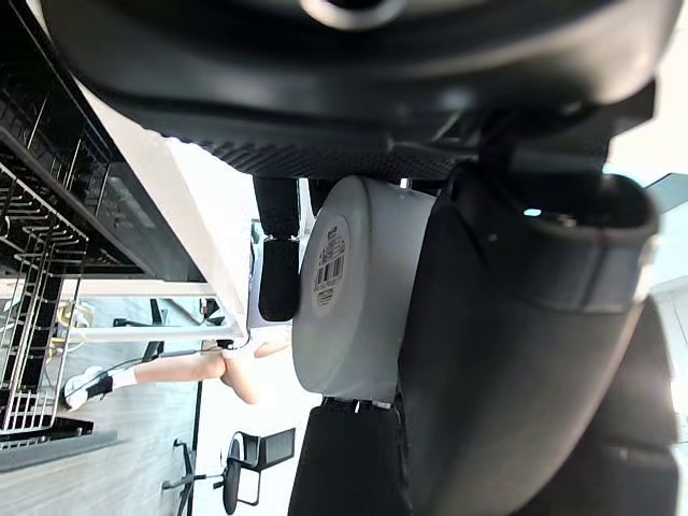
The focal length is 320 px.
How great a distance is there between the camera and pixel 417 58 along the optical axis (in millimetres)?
45

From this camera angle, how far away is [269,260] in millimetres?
144

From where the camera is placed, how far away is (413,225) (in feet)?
0.29

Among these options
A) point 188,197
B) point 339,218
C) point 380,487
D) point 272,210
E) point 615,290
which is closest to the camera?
point 615,290

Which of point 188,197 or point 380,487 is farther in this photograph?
point 188,197

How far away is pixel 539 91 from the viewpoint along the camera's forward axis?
0.05 meters

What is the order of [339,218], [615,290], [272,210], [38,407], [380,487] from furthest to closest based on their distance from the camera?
[38,407], [272,210], [339,218], [380,487], [615,290]

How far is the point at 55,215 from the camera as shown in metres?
0.45

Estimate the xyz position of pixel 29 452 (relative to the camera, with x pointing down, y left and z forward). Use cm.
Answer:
(19.4, 36.2, 34.0)

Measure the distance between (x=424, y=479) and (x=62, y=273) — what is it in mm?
758

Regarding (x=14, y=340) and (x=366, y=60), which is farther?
(x=14, y=340)

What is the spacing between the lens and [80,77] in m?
0.05

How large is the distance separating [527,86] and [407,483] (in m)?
0.07

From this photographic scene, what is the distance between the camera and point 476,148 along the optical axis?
0.06 m

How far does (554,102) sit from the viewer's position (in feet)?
0.17

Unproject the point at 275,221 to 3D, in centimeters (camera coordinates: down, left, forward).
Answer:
(-2.3, 3.7, 14.1)

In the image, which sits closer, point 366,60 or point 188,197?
point 366,60

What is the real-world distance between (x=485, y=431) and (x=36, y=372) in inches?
28.58

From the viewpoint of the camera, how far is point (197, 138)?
0.07 metres

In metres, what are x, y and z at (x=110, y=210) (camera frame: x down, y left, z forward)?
(-0.083, 0.322, 0.412)

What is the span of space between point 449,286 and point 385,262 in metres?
0.03
